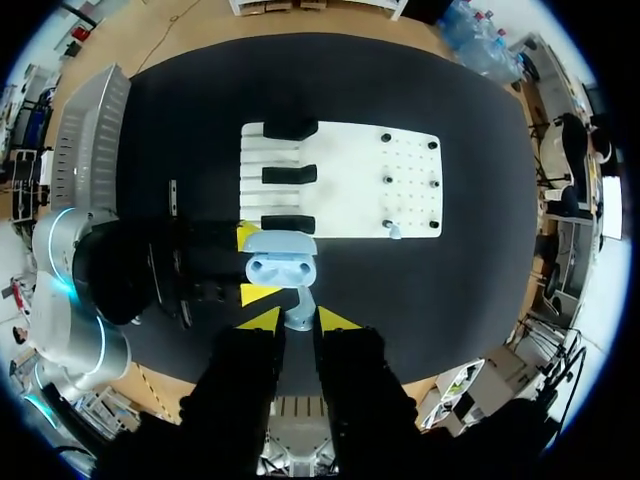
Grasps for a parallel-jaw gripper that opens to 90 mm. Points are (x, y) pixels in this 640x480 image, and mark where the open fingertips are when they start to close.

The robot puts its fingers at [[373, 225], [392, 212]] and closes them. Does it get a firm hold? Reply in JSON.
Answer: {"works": false, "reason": "slips"}

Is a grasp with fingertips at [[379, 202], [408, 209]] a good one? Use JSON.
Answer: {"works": false, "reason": "misses"}

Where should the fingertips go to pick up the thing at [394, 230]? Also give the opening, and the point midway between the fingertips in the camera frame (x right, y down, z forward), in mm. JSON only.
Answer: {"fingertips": [[377, 228], [400, 228]], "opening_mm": 35, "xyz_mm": [110, -7, 271]}

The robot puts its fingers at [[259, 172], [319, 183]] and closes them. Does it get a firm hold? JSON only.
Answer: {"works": true}

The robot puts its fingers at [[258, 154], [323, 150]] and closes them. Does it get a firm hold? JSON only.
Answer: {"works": false, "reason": "misses"}

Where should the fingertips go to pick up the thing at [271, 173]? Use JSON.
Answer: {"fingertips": [[257, 178], [322, 173]]}

